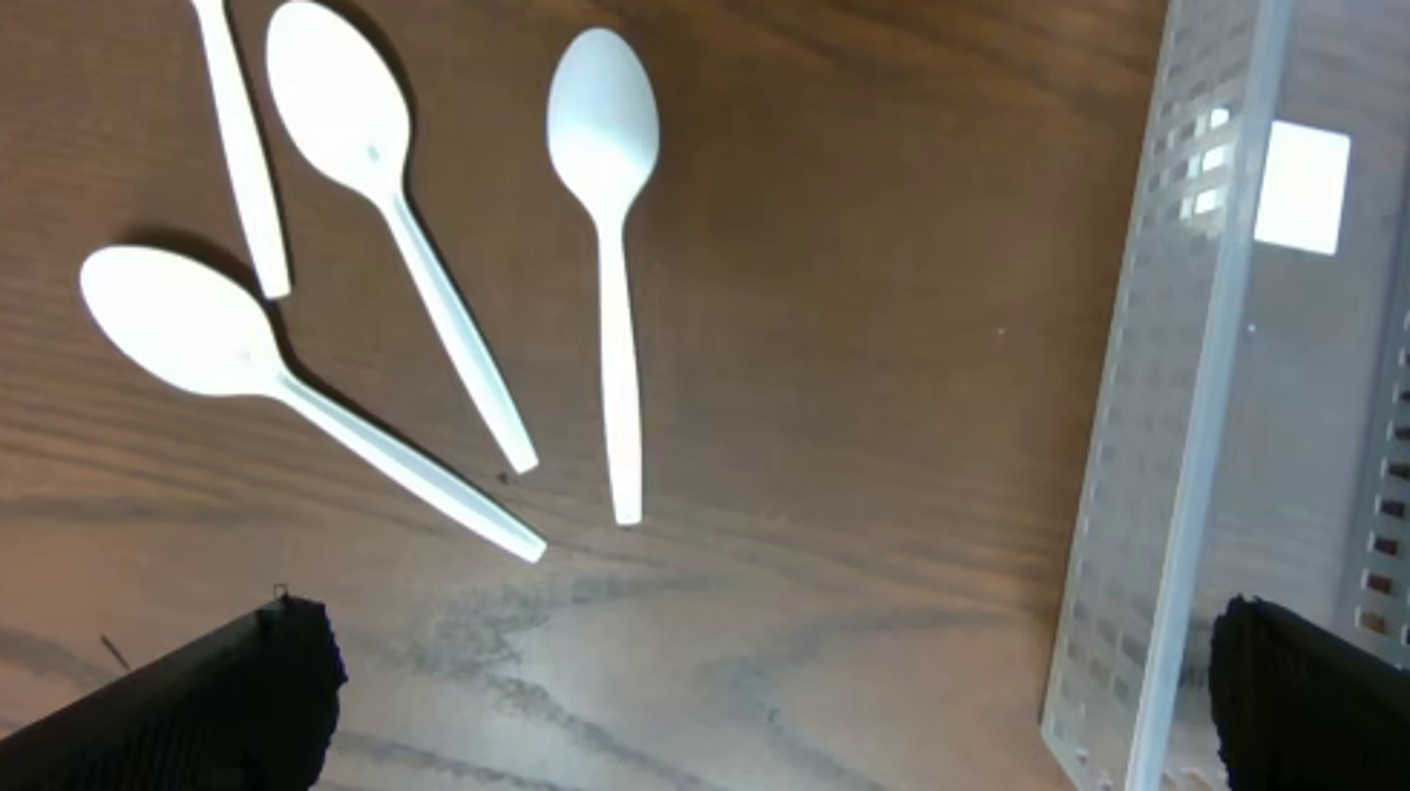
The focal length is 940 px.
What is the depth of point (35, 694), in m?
0.30
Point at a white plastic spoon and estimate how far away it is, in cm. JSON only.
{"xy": [338, 93], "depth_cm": 30.7}
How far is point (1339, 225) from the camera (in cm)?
34.3
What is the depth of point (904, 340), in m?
0.33
